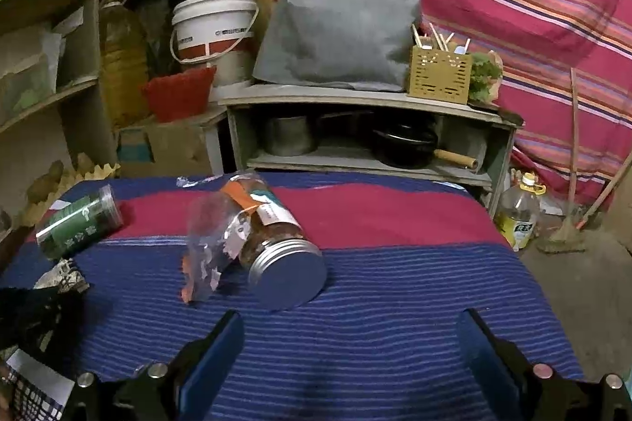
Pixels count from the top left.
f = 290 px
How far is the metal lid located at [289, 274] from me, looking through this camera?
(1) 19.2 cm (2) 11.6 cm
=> (1)
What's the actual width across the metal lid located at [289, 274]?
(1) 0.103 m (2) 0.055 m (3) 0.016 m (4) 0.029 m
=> (2)
